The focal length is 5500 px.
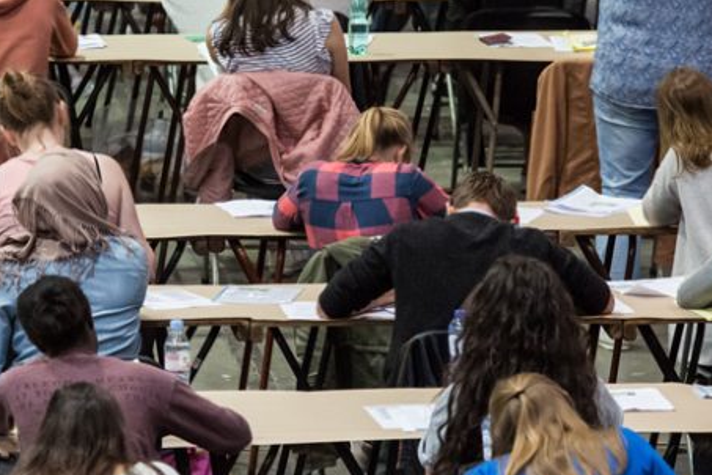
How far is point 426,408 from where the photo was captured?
44.2 feet

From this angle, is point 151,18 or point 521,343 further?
point 151,18

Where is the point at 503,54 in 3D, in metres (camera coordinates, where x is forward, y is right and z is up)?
(19.22, 0.52, 0.64)

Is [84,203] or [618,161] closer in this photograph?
[84,203]

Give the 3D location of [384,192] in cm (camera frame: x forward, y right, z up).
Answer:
(1545, 8, 13)

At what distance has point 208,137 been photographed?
693 inches

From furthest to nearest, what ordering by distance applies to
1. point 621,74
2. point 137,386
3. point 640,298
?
point 621,74, point 640,298, point 137,386

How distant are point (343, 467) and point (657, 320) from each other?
198 cm

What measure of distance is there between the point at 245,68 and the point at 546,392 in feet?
20.5

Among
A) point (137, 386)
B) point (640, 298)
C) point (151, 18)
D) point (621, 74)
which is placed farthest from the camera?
point (151, 18)

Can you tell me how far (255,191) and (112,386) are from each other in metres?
5.51

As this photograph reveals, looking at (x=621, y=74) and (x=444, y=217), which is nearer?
(x=444, y=217)

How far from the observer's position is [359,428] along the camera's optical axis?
43.0 ft

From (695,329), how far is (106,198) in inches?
109

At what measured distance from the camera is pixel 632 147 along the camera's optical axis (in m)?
18.3

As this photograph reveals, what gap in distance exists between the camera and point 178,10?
64.5ft

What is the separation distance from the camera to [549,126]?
18.9 m

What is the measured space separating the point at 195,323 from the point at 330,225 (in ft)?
3.52

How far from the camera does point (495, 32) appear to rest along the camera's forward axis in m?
19.9

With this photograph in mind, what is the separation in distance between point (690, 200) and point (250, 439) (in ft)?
11.1

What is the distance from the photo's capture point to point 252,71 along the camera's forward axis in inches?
698

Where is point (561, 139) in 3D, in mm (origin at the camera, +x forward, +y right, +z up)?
(18938, 709, 338)

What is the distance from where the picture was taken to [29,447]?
1171 cm
